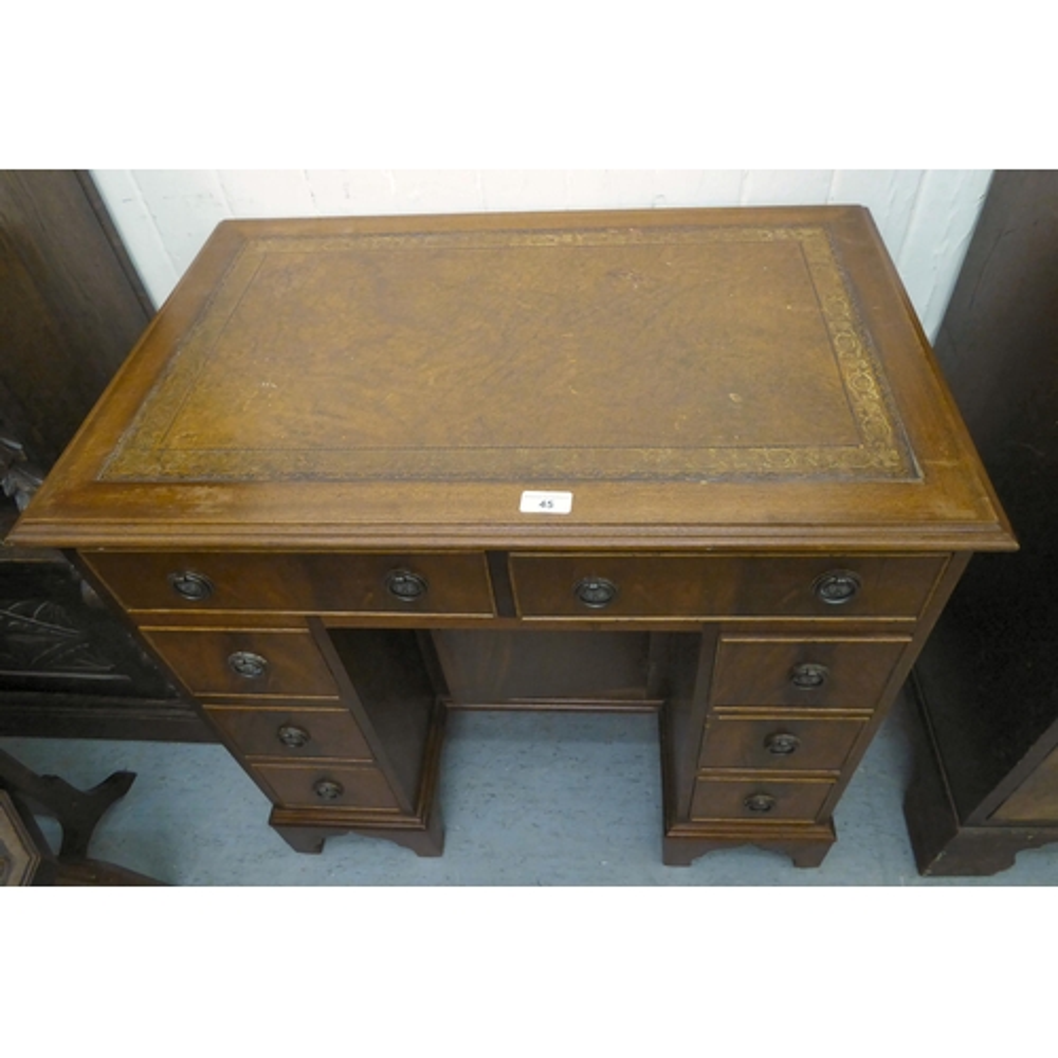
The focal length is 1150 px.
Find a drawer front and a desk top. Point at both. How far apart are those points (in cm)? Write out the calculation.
Drawer front: at (722, 585), depth: about 110.0 cm
Desk top: at (530, 394), depth: about 117.2 cm
Gap in the image plane: about 26.5 cm
Depth gap = 117.2 - 110.0 = 7.2 cm
Distance = sqrt(gap in the image plane^2 + depth gap^2) = sqrt(26.5^2 + 7.2^2) = 27.5 cm
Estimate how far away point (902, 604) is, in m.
1.109
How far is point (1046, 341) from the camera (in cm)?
126.7
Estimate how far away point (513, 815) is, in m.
1.644
